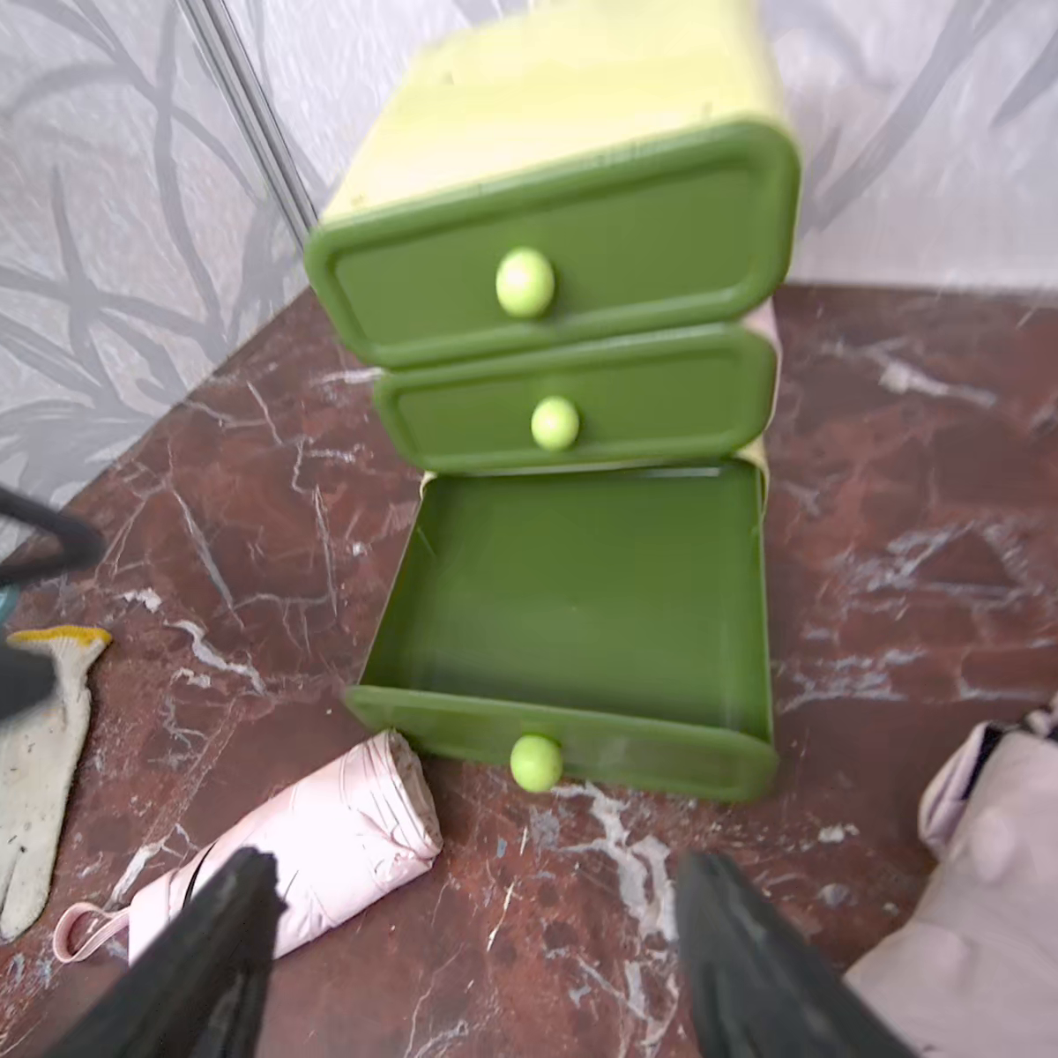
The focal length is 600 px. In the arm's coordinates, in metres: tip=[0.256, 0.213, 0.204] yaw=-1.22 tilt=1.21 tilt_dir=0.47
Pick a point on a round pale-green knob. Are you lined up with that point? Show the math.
Round pale-green knob: at (525, 273)
Going straight down, the gripper lands at: (630, 1015)
Error right in the image ≈ 0.017 m (as if seen from straight overhead; perspective puts the point's pixel left of the landing spot)
Error up in the image ≈ 0.203 m
Image right, in the arm's axes = (cos(yaw), sin(yaw)) = (cos(-1.22), sin(-1.22)) = (0.344, -0.939)
Image up, in the arm's axes = (-sin(yaw), cos(yaw)) = (0.939, 0.344)
Move = error right × image right + error up × image up = 0.017 × (0.344, -0.939) + 0.203 × (0.939, 0.344) = (0.196, 0.054) m
New position = tip + move = (0.256, 0.213) + (0.196, 0.054) = (0.452, 0.267) m
Distance to move = √(0.196² + 0.054²) = 0.203 m
Lined up (within 0.02 m)? 0.203 ≥ 0.02, so no
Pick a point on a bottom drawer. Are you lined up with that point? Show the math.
Bottom drawer: at (573, 622)
Going straight down, the gripper lands at: (630, 1015)
Error right in the image ≈ -0.003 m
Error up in the image ≈ 0.170 m
Image right, in the arm's axes = (cos(yaw), sin(yaw)) = (cos(-1.22), sin(-1.22)) = (0.344, -0.939)
Image up, in the arm's axes = (-sin(yaw), cos(yaw)) = (0.939, 0.344)
Move = error right × image right + error up × image up = -0.003 × (0.344, -0.939) + 0.170 × (0.939, 0.344) = (0.159, 0.061) m
New position = tip + move = (0.256, 0.213) + (0.159, 0.061) = (0.415, 0.274) m
Distance to move = √(0.159² + 0.061²) = 0.170 m
Lined up (within 0.02 m)? 0.170 ≥ 0.02, so no
